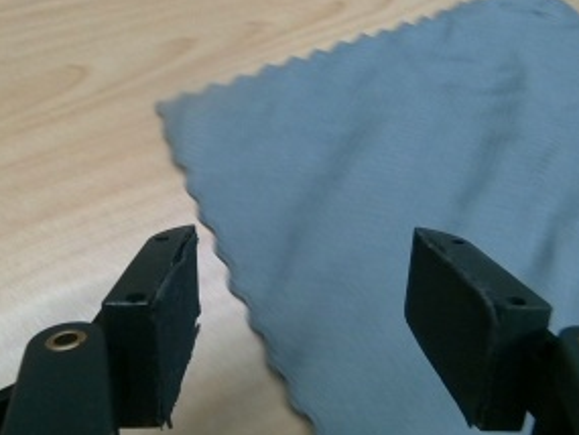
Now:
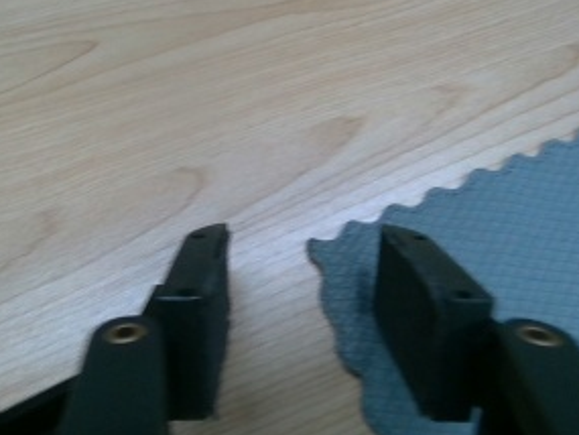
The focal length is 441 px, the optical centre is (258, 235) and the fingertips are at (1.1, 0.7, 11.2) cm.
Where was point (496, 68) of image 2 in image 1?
[287, 12]
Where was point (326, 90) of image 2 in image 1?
[172, 23]
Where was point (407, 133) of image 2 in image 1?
[226, 46]
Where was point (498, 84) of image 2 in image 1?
[288, 21]
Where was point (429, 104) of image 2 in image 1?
[241, 31]
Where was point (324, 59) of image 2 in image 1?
[171, 6]
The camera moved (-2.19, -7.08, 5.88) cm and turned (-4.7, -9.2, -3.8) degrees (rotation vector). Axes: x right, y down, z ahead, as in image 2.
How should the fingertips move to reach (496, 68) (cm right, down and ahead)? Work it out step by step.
In image 1: (287, 12)
Lens distortion: small
With the camera's turn undone = (287, 12) rotated by (4.7, 9.2, 3.8) degrees = (380, -37)
Disparity in x = 380 - 496 = -116 px
Pixels from centre = 380 - 258 = 122 px
Depth = (focal length * move right - pixels from centre * move ahead) / disparity = (441 * (-2.19) - 122 * 5.88) / (-116) = (-965.79 - 717.36) / (-116) = -1683.15 / (-116) = 14.5 cm
Right of the camera = (x - centre x) * depth / focal length = (496 - 258) * 14.5 / 441 = 7.8 cm
Down from the camera = (y - centre y) * depth / focal length = (68 - 235) * 14.5 / 441 = -5.5 cm
Offset = (right, down, depth) - fingertips = (7.8, -5.5, 14.5) - (1.1, 0.7, 11.2) = (6.7, -6.2, 3.3) cm
Between the fingers? no
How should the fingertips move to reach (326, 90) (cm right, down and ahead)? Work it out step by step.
In image 1: (172, 23)
Lens distortion: small
With the camera's turn undone = (172, 23) rotated by (4.7, 9.2, 3.8) degrees = (257, -23)
Disparity in y = -23 - 90 = -113 px
Pixels from centre = -23 - 235 = -258 px
Depth = (focal length * move down - pixels from centre * move ahead) / disparity = (441 * (-7.08) - (-258) * 5.88) / (-113) = (-3122.28 - (-1517.04)) / (-113) = -1605.24 / (-113) = 14.2 cm
Right of the camera = (x - centre x) * depth / focal length = (326 - 258) * 14.2 / 441 = 2.2 cm
Down from the camera = (y - centre y) * depth / focal length = (90 - 235) * 14.2 / 441 = -4.7 cm
Offset = (right, down, depth) - fingertips = (2.2, -4.7, 14.2) - (1.1, 0.7, 11.2) = (1.1, -5.4, 3.0) cm
Between the fingers? no
